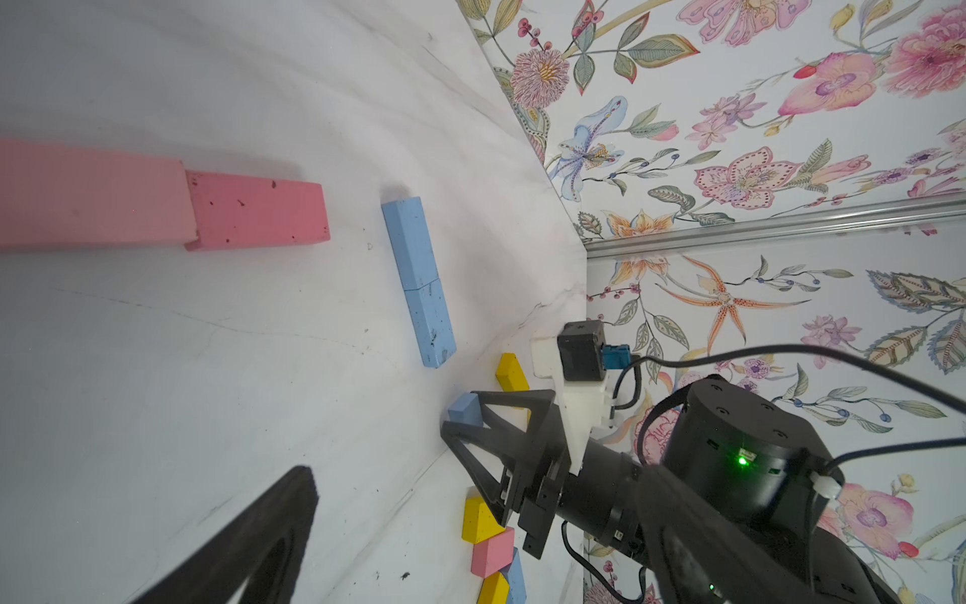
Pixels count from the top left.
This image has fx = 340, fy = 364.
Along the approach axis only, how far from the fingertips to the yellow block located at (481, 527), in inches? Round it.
It's 5 inches.
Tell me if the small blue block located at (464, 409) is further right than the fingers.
nope
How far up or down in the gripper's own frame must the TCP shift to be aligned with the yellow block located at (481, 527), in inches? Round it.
It's 9 inches down.
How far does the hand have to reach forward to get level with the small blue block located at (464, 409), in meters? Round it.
0.15 meters from the fingertips.
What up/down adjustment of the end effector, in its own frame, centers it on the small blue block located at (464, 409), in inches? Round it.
Move 5 inches down.
